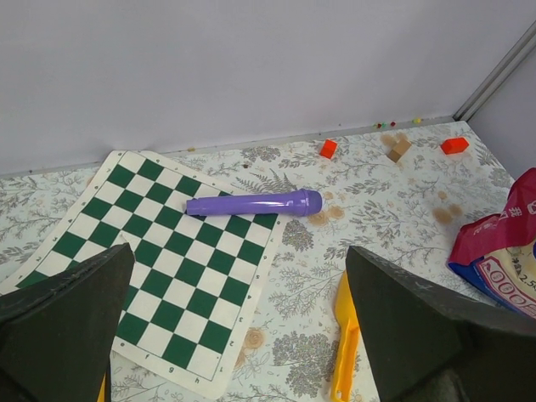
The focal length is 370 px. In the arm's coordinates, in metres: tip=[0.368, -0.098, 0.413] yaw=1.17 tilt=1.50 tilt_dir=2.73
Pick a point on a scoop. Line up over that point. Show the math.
Scoop: at (350, 329)
Going straight down, the gripper lands at: (190, 400)
Error right in the image ≈ 0.226 m
Error up in the image ≈ 0.098 m
Image right, in the arm's axes = (cos(yaw), sin(yaw)) = (cos(1.17), sin(1.17)) = (0.390, 0.921)
Image up, in the arm's axes = (-sin(yaw), cos(yaw)) = (-0.921, 0.390)
Move = error right · image right + error up · image up = 0.226 · (0.390, 0.921) + 0.098 · (-0.921, 0.390) = (-0.002, 0.246) m
New position = tip + move = (0.368, -0.098) + (-0.002, 0.246) = (0.366, 0.148) m
Length of the move = √((-0.002)² + 0.246²) = 0.246 m
Lined up to begin with (within 0.02 m)? 0.246 ≥ 0.02, so no
